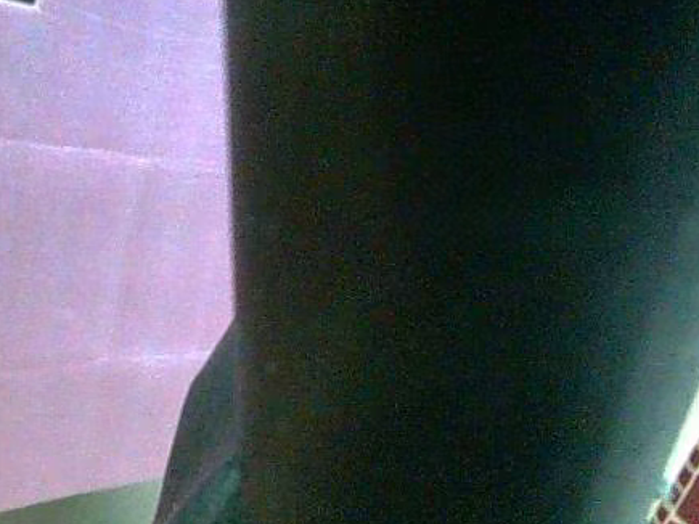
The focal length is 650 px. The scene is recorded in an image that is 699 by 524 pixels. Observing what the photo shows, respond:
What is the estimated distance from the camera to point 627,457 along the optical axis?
6.1 cm

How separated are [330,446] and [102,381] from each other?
0.431m

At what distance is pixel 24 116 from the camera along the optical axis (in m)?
0.349

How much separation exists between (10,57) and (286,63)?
347 millimetres

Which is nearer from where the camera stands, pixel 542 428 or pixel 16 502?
pixel 542 428

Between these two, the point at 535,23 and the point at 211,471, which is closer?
the point at 535,23

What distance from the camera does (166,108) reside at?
388 mm

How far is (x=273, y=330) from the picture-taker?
6.0cm

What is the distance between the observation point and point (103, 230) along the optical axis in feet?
1.324

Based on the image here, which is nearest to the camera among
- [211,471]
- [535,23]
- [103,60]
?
[535,23]

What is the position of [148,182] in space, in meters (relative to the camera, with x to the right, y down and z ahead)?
(-0.127, -0.050, 0.405)

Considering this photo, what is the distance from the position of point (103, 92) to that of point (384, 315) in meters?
0.356

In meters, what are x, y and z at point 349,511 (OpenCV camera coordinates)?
(0.000, 0.023, 0.063)

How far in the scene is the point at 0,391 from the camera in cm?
41.6

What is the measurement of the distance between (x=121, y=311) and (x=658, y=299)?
0.422 metres

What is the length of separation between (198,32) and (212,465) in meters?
0.351

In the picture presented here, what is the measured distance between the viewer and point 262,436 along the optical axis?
0.217 feet

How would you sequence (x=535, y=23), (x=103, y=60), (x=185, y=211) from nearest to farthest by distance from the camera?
(x=535, y=23)
(x=103, y=60)
(x=185, y=211)

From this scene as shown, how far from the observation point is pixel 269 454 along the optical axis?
2.61 inches

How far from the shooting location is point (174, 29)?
0.369 m

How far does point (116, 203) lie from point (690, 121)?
1.286ft

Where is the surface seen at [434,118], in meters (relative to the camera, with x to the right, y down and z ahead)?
(0.006, -0.011, 0.048)

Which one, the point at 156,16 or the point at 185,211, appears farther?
the point at 185,211
